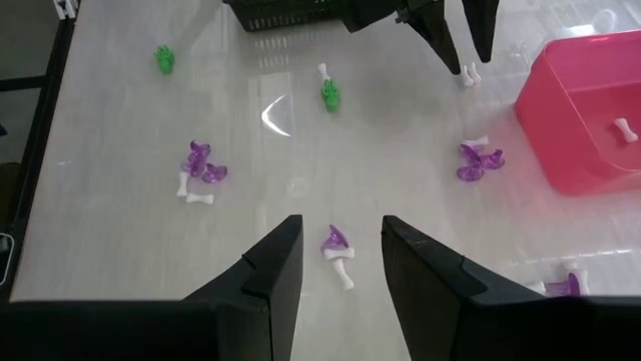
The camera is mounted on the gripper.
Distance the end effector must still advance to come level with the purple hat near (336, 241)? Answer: 5.6 in along the approach axis.
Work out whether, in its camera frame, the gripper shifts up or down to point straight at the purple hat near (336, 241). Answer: It has to go down to point at the purple hat near (336, 241).
